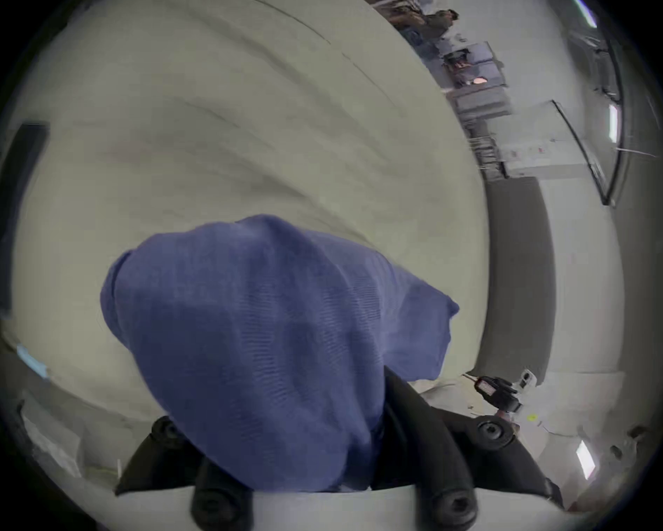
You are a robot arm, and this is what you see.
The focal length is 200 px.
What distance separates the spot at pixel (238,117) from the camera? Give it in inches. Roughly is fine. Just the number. 6
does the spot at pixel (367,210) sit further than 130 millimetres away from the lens yes
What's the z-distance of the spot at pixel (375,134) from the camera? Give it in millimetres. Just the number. 268
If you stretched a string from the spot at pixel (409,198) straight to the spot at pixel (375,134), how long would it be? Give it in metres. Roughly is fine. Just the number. 0.12
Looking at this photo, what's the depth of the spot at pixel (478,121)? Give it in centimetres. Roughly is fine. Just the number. 397
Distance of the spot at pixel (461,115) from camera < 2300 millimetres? no
